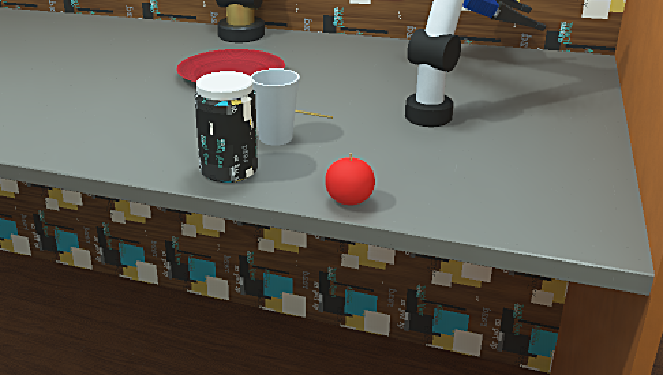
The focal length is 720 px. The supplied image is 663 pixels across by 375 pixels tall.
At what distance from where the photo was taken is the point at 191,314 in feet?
6.85

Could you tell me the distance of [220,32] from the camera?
161.4 centimetres

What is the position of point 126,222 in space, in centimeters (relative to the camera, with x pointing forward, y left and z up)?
(212.1, 61.9, -10.9)

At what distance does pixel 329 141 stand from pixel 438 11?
0.27 metres

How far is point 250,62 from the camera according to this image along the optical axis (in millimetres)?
1470

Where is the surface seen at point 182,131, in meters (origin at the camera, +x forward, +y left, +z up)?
(1.181, 0.249, 0.093)

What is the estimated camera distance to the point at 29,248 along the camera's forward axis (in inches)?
90.34

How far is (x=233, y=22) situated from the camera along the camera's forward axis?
1.61 meters

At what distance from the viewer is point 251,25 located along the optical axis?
5.278 ft

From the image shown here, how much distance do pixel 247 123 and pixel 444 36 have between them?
365mm

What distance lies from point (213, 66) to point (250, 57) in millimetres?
80

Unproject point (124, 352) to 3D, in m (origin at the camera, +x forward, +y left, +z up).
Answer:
(1.933, 0.564, -0.452)

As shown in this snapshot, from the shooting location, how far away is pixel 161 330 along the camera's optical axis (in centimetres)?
201.8

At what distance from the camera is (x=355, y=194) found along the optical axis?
3.119 ft

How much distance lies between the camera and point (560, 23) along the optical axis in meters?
1.54
